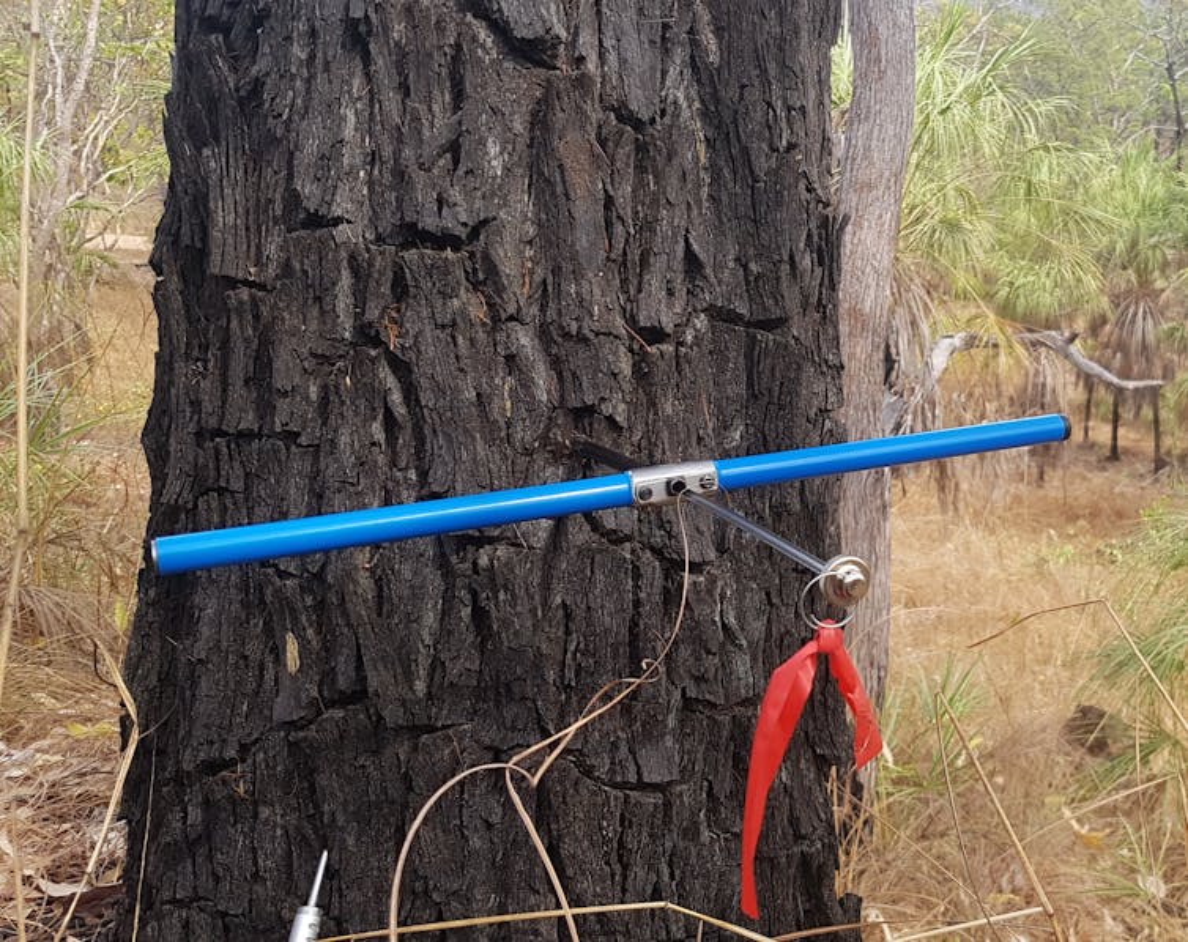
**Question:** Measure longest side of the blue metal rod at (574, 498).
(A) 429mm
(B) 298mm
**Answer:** (A) 429mm

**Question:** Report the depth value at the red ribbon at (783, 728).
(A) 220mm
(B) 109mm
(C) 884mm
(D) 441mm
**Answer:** (C) 884mm

